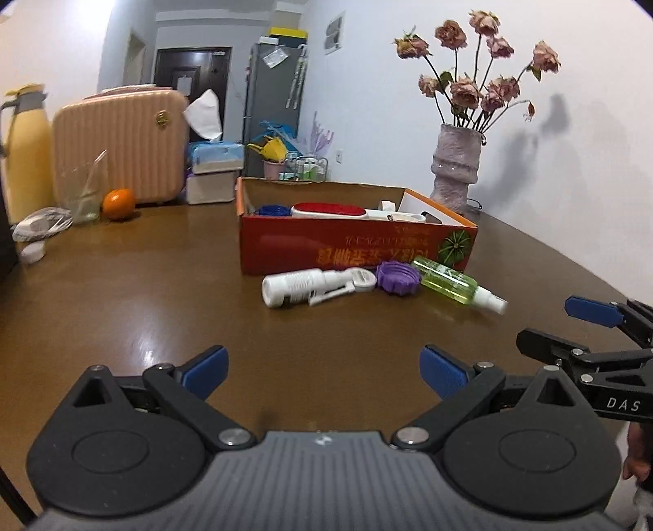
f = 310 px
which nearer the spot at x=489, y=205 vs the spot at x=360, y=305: The spot at x=360, y=305.
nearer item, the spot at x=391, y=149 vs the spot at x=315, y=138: The spot at x=391, y=149.
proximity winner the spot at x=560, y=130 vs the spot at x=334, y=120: The spot at x=560, y=130.
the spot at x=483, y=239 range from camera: 0.60m.
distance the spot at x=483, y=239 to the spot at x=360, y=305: 0.44m.
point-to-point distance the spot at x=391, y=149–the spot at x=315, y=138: 1.19m.
